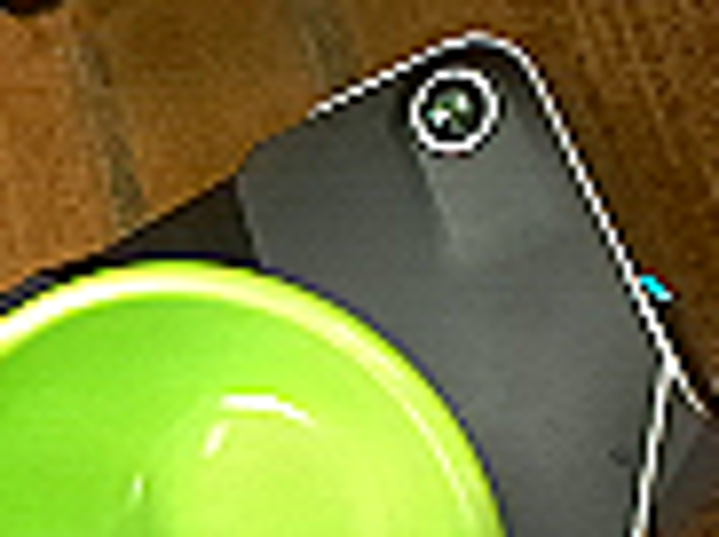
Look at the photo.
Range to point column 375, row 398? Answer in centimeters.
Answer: 15.7 centimeters.
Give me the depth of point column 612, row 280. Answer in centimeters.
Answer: Its depth is about 42.0 centimeters.
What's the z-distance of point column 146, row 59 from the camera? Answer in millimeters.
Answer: About 901 millimeters.
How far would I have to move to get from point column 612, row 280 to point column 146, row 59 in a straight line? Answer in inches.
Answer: Around 27.2 inches, point to point.
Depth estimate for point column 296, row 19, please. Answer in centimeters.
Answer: 81.5 centimeters from the camera.
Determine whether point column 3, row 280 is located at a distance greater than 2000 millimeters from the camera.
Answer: No.
